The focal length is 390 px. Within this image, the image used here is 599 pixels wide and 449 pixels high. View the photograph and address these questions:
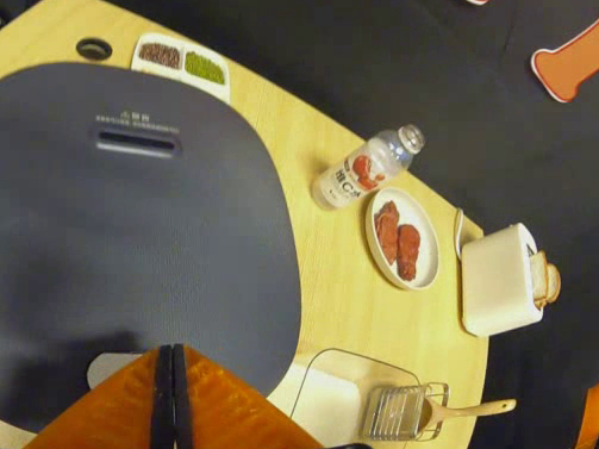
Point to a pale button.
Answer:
(110,367)

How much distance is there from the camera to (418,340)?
0.612 m

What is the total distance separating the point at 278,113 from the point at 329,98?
126mm

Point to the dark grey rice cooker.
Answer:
(108,236)

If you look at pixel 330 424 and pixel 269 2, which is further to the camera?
pixel 269 2

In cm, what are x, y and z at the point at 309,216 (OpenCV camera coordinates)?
(1.4, -1.3, 54.6)

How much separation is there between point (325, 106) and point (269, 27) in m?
0.200

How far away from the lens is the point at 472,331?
727 millimetres

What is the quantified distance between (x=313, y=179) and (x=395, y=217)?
0.590ft

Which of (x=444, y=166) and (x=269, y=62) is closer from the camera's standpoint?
(x=269, y=62)

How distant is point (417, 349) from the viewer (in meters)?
0.601

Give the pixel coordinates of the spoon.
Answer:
[466,409]

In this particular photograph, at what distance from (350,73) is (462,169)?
0.325 meters

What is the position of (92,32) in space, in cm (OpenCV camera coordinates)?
(-29.6, -33.9, 44.9)

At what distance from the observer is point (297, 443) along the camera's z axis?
85mm

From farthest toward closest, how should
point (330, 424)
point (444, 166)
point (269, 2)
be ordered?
point (444, 166) → point (269, 2) → point (330, 424)

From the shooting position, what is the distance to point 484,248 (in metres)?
0.772

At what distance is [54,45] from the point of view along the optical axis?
402 mm

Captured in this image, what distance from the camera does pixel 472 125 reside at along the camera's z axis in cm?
64.0

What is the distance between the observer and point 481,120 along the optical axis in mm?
625
